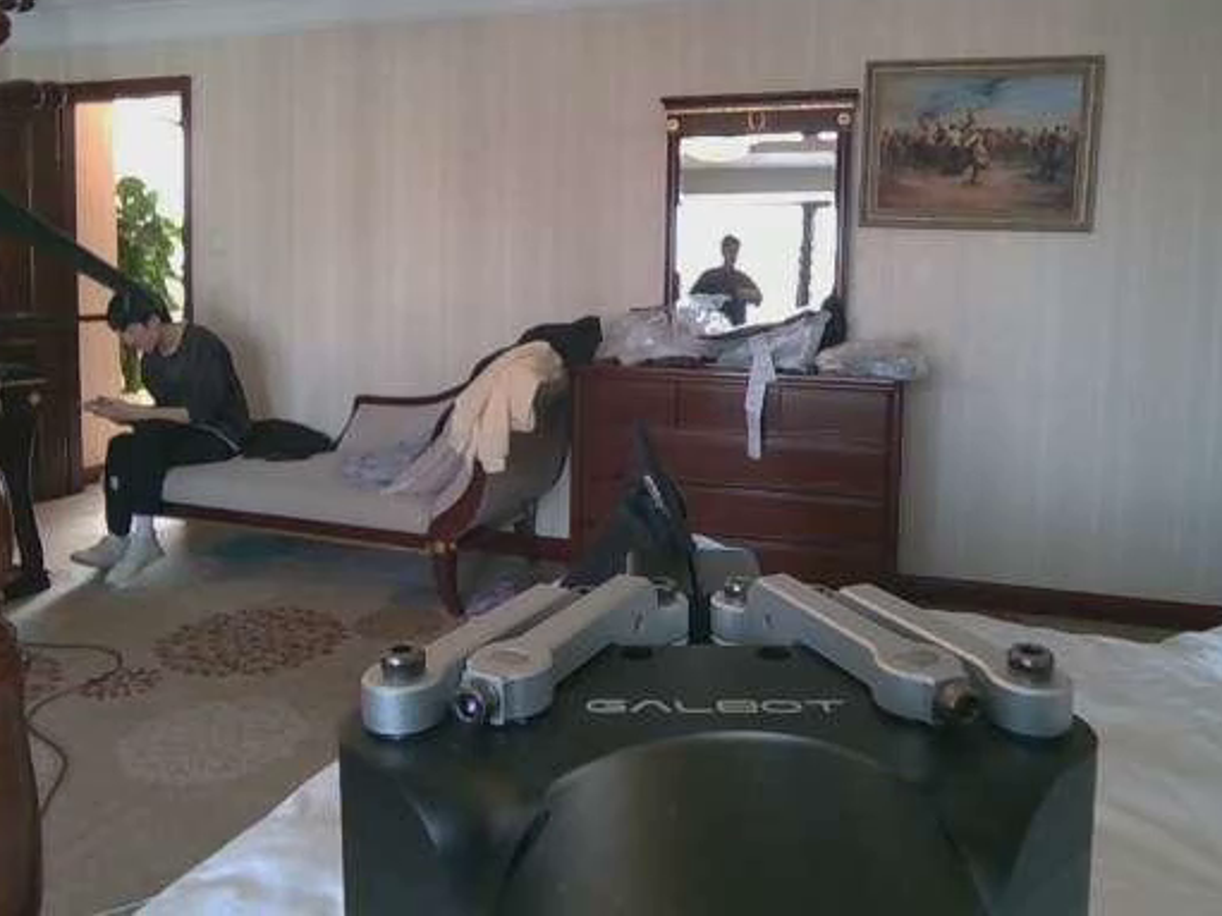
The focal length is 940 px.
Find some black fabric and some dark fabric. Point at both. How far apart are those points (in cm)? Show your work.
Black fabric: at (278, 438), depth ≈ 416.9 cm
Dark fabric: at (194, 379), depth ≈ 381.3 cm
Difference in the image plane ≈ 34.8 cm
Depth difference = 416.9 - 381.3 = 35.6 cm
Straight-line distance = √(difference in the image plane² + depth difference²) = √(34.8² + 35.6²) = 49.8 cm
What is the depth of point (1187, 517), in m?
3.29
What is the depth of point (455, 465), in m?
3.35
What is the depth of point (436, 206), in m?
4.11
